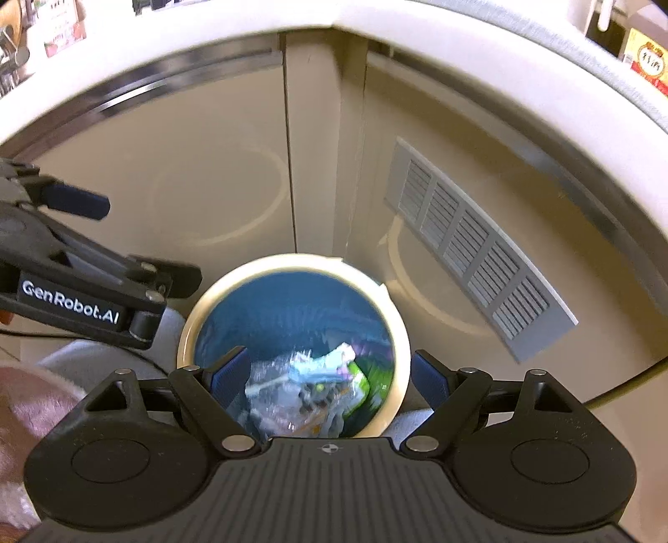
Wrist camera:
Of pixel (x=494, y=235) and the trash bin at (x=395, y=401), the shallower in depth is pixel (x=494, y=235).
When pixel (x=439, y=232) and pixel (x=376, y=394) are compared by distance to the camera, the closer is pixel (x=439, y=232).
Of pixel (x=245, y=97) and pixel (x=75, y=310), nearest the camera position is pixel (x=75, y=310).
Pixel (x=273, y=348) lies at roughly 23 inches from the camera.
The estimated depth of pixel (x=122, y=275) from the camera is 4 inches.
